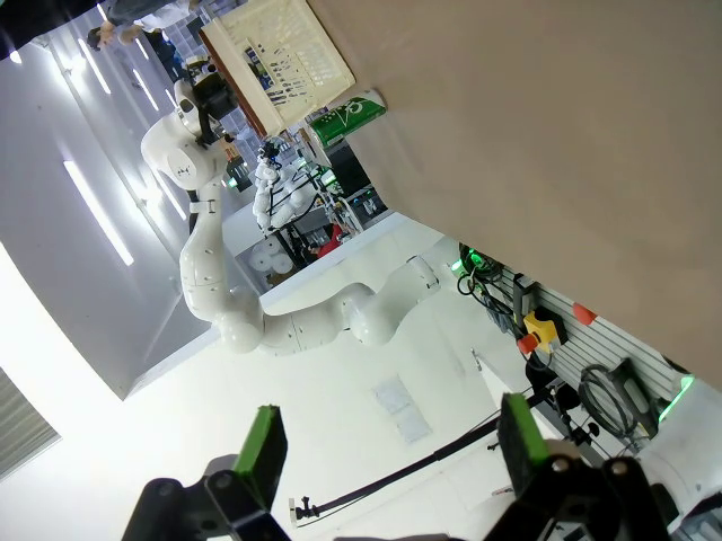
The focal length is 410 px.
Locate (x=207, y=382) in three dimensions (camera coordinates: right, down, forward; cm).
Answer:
(-79.7, 53.6, 196.5)

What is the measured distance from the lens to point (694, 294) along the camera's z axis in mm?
240

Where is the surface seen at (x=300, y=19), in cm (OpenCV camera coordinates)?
(-11.1, -48.6, 64.6)

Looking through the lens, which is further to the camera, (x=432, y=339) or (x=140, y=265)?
(x=140, y=265)

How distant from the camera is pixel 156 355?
2.56m

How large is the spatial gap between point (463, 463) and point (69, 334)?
272.3 centimetres

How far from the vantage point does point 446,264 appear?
3.389ft

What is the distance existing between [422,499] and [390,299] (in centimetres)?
221.5

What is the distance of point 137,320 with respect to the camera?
8.443 feet

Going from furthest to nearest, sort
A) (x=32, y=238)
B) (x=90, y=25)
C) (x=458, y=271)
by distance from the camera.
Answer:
(x=90, y=25) > (x=32, y=238) > (x=458, y=271)

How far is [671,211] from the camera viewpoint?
0.23 meters

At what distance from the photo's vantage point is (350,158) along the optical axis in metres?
2.72

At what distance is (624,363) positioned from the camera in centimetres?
58.9

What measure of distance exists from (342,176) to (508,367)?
6.248 feet

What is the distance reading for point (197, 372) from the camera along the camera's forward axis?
6.352 feet

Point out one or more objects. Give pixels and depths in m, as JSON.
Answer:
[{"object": "basket", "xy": [281, 55], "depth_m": 0.663}, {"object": "green can", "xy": [351, 112], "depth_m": 0.653}]

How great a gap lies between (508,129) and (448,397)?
2.25 m

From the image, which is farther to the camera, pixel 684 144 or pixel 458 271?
pixel 458 271
